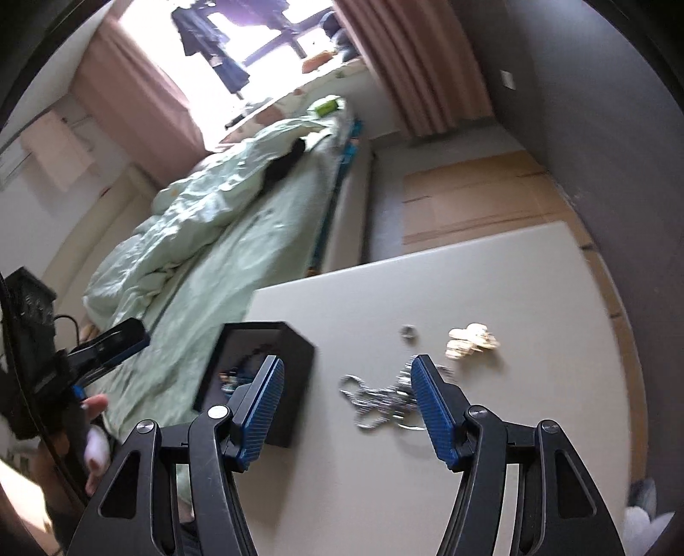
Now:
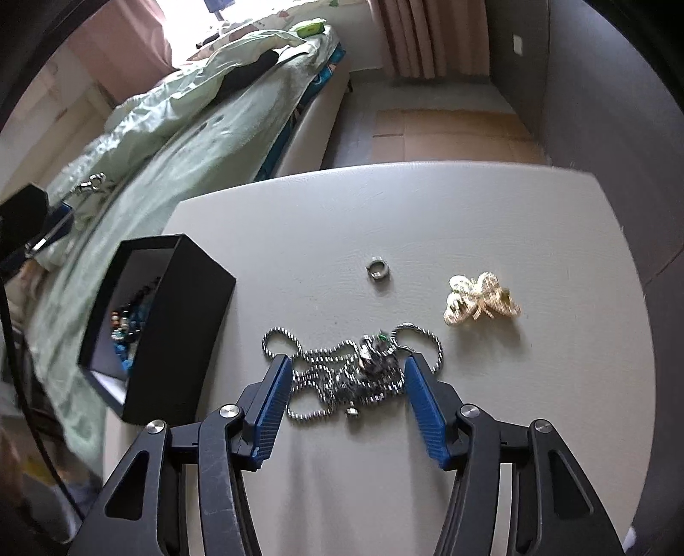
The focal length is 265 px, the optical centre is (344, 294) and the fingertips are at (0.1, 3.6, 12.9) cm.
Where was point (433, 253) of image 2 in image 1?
[442, 316]
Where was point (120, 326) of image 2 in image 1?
[230, 382]
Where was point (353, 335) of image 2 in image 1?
[395, 373]
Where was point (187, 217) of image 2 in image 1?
[266, 303]
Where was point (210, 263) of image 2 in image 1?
[301, 338]
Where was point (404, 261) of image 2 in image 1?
[425, 324]
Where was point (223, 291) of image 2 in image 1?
[308, 355]
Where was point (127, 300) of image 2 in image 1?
[233, 364]
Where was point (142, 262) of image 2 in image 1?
[242, 338]
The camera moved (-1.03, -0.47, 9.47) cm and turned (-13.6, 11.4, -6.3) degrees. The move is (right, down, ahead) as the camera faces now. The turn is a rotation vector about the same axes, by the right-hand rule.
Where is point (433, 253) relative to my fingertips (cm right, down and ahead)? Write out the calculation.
In image 1: (442, 316)
Lens distortion: small
Without the rotation = (442, 316) rotated by (13.6, -11.4, 6.3) degrees = (386, 261)
Shift in x = 386 − 433 = -47 px
Pixels from centre = 386 − 344 = 42 px
Depth = (focal length × move right − pixels from centre × move ahead) ÷ shift = (265 × (-1.03) − 42 × 9.47) ÷ (-47) = (-272.95 − 397.74) ÷ (-47) = -670.69 ÷ (-47) = 14.3 cm
Right of the camera ≈ 5.0 cm
Down from the camera ≈ -2.3 cm
Offset = (right, down, depth) − fingertips = (5.0, -2.3, 14.3) − (0.1, 3.6, 12.9) = (4.9, -5.9, 1.4) cm
Between the fingers? no
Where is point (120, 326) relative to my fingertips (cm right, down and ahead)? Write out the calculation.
In image 1: (230, 382)
Lens distortion: too large to triangulate
Estimated depth ≈ 15.1 cm
Right of the camera ≈ -17.7 cm
Down from the camera ≈ 2.5 cm
Offset = (right, down, depth) − fingertips = (-17.7, 2.5, 15.1) − (0.1, 3.6, 12.9) = (-17.8, -1.1, 2.2) cm
Between the fingers? no
